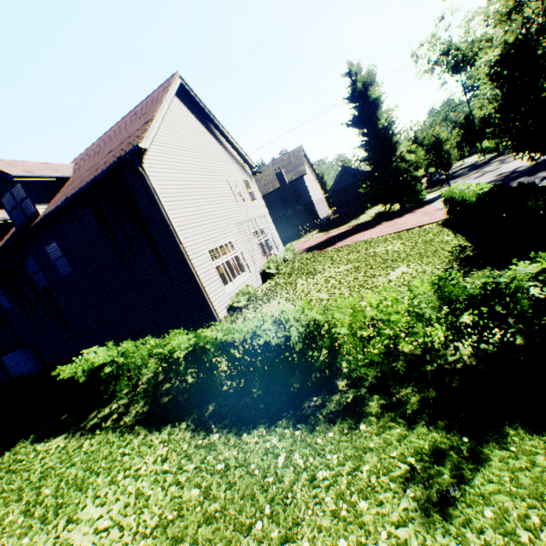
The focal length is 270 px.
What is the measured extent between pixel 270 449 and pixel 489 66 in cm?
1583

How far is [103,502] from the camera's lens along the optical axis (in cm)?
442

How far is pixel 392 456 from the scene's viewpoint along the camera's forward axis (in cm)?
358

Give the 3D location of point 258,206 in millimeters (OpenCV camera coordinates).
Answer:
(-940, -4416, 18234)

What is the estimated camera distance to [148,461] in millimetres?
5000

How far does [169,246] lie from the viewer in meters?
10.5

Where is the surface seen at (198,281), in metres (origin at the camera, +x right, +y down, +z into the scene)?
(-2.85, 0.34, 10.41)

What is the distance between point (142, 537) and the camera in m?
3.65

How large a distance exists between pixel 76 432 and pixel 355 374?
24.1 feet

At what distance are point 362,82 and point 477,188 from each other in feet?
59.6

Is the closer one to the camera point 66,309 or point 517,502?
point 517,502

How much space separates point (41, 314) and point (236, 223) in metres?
11.3

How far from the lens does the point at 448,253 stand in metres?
10.4

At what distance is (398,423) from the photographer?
4004mm

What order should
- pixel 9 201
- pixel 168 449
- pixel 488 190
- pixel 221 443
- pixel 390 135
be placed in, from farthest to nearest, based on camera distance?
pixel 390 135
pixel 9 201
pixel 488 190
pixel 168 449
pixel 221 443

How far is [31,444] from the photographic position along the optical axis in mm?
7309

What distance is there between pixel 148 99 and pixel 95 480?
15601mm

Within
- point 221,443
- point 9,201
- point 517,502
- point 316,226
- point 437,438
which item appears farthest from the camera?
point 316,226

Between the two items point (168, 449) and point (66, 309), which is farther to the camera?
point (66, 309)

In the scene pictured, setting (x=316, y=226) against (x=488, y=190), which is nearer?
(x=488, y=190)

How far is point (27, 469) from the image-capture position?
6.13 m

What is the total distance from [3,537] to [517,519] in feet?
23.8

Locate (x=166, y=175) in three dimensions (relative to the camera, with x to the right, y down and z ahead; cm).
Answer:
(-419, -386, 1078)
